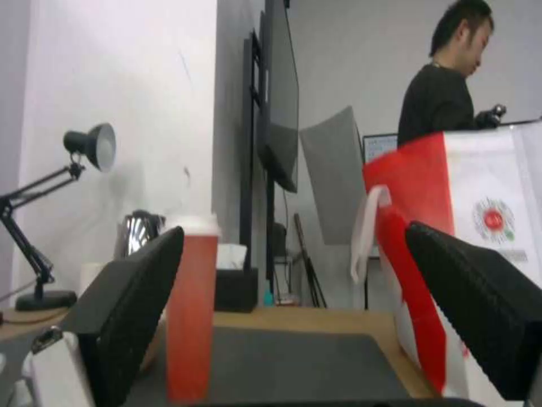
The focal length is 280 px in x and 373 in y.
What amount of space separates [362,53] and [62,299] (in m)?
3.060

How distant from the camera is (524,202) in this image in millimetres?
343

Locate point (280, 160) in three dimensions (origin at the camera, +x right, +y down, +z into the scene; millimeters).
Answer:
(36, -142, 1193)

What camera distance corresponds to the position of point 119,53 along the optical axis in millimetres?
1105

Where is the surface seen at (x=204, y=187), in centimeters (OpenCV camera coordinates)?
(-24.9, -4.4, 100.1)

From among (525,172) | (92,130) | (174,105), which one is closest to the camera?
(525,172)

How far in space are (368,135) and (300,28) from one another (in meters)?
1.292

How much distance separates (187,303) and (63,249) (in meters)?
1.031

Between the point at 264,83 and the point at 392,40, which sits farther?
the point at 392,40

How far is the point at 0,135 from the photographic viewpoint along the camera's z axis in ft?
3.545

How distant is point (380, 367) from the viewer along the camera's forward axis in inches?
19.00

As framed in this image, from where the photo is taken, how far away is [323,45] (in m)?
3.086

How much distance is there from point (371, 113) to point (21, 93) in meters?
2.772

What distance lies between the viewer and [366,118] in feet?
9.567

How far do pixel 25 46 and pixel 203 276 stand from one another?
137.0cm

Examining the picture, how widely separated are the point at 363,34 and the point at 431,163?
120.05 inches

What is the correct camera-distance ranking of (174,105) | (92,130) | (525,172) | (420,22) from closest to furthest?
(525,172)
(92,130)
(174,105)
(420,22)

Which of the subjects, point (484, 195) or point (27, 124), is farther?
point (27, 124)

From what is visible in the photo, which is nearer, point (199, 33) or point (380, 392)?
point (380, 392)

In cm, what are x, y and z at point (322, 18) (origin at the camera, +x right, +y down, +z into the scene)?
(56.4, -158.2, 311.7)

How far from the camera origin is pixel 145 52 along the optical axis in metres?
1.085

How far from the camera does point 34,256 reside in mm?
857

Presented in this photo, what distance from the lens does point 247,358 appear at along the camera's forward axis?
0.502 m
